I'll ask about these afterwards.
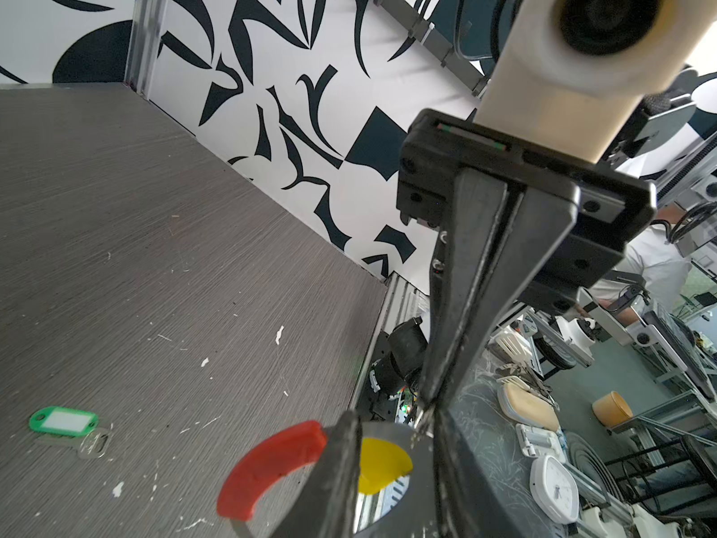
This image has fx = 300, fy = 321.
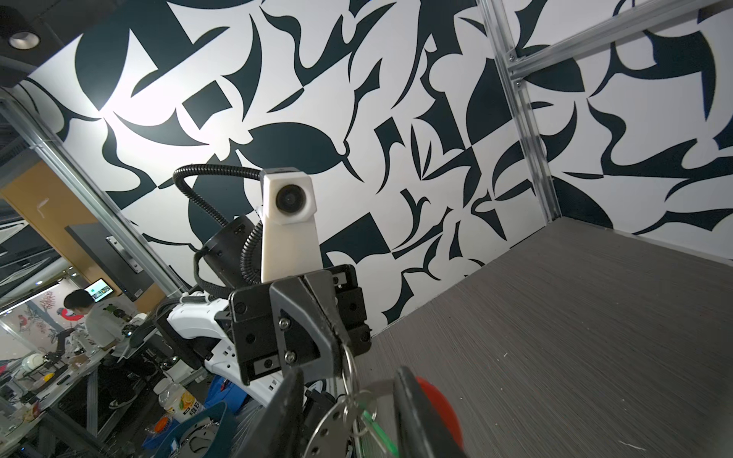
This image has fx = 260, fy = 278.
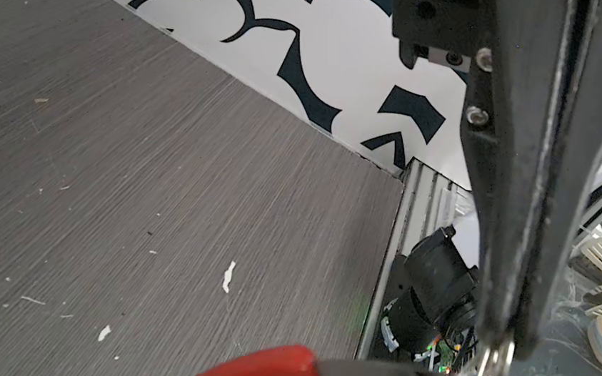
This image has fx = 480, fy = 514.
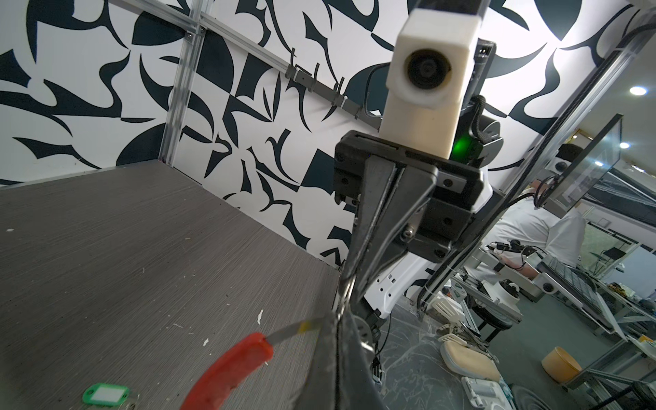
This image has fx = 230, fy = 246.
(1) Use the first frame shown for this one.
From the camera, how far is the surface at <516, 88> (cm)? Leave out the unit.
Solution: 10.1
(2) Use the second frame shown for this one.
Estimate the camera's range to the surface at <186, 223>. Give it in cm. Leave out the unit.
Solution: 66.4
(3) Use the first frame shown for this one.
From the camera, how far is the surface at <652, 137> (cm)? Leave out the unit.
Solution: 16.6
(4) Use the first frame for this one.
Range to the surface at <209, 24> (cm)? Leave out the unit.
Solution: 64.6
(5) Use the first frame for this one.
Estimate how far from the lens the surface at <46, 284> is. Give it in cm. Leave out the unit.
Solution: 39.7
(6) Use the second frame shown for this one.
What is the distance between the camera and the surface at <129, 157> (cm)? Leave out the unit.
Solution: 60.6
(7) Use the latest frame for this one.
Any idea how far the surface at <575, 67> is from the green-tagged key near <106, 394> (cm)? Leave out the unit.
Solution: 107.4
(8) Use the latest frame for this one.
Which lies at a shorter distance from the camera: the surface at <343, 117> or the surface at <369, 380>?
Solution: surface at <369, 380>
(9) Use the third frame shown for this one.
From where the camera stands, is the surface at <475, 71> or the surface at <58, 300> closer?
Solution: surface at <475, 71>
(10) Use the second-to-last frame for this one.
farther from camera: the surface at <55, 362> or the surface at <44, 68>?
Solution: surface at <44, 68>
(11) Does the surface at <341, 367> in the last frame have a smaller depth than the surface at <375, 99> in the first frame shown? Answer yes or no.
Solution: Yes.
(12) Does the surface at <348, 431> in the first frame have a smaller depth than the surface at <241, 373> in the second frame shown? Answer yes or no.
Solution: Yes.
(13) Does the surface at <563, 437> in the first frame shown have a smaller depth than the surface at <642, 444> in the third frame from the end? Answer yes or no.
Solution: No.
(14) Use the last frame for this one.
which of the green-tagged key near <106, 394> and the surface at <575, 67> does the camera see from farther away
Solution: surface at <575, 67>
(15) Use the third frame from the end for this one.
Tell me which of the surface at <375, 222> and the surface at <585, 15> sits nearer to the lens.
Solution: surface at <585, 15>
